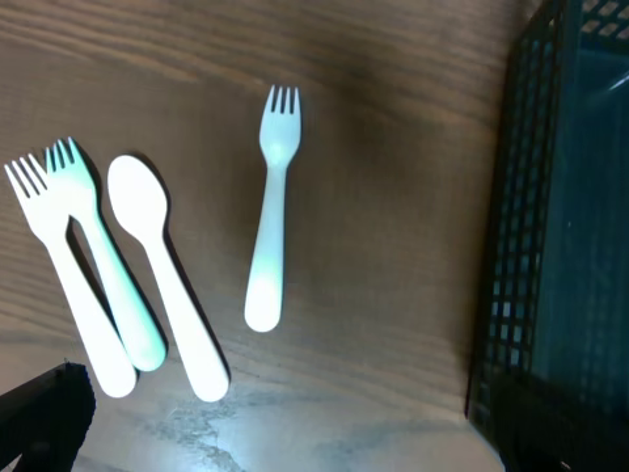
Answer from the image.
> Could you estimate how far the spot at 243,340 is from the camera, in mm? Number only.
263
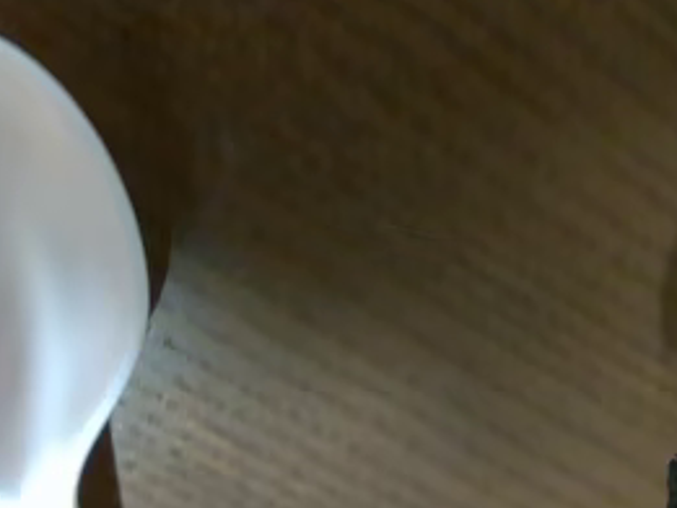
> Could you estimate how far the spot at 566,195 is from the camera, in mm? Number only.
101
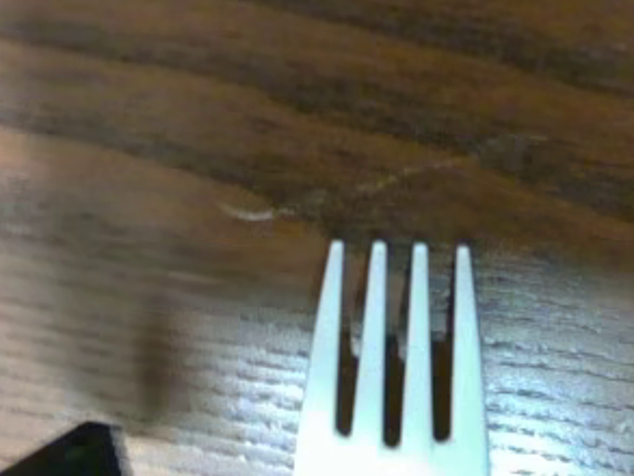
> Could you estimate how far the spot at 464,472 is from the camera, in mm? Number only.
87
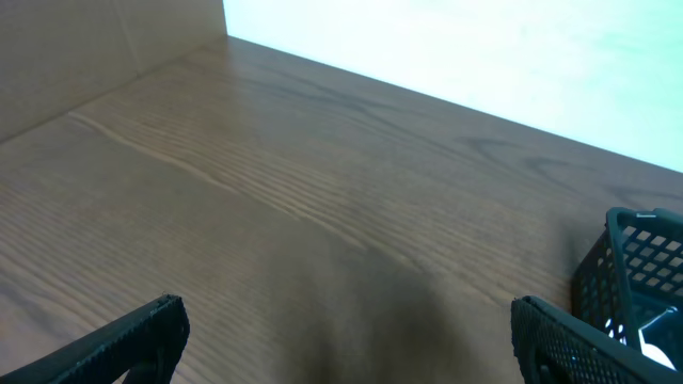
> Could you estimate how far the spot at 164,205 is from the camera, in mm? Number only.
376
